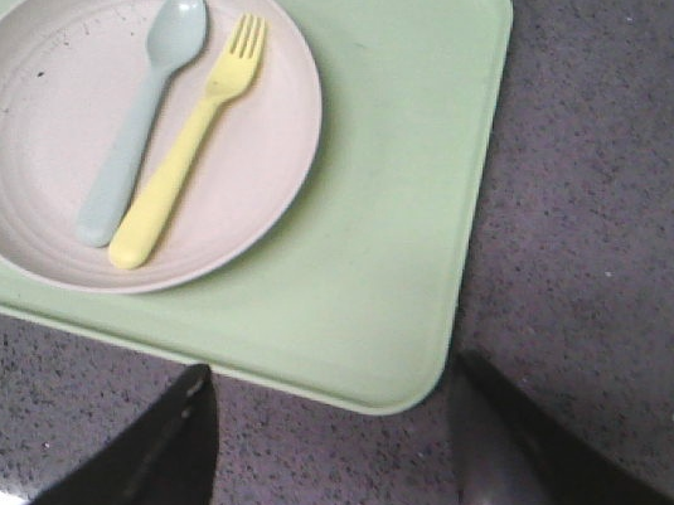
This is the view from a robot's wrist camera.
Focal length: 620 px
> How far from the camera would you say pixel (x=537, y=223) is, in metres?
around 0.334 metres
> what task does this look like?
Looks like setting out or clearing tableware on a tray, though one frame doesn't show which.
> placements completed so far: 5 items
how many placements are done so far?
5 items
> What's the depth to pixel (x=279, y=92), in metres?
around 0.350 metres
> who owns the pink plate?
Can't tell who owns it from a photo.
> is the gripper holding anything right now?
No, the jaws look open with nothing between them.
